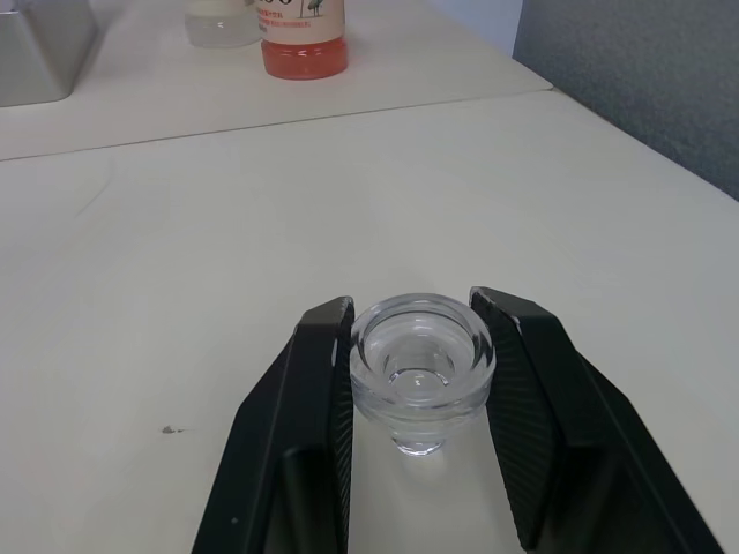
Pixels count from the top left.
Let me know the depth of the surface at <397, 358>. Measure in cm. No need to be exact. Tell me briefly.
About 9 centimetres.

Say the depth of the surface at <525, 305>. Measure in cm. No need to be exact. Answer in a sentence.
That's 8 centimetres.

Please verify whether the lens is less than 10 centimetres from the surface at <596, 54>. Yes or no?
no

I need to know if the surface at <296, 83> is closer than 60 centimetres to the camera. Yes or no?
yes

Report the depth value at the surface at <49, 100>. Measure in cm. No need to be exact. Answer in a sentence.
It's roughly 29 centimetres from the lens.

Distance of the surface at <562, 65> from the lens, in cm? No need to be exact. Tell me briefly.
Maybe 37 centimetres.

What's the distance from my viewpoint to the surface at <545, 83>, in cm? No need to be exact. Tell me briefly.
Somewhere near 33 centimetres.

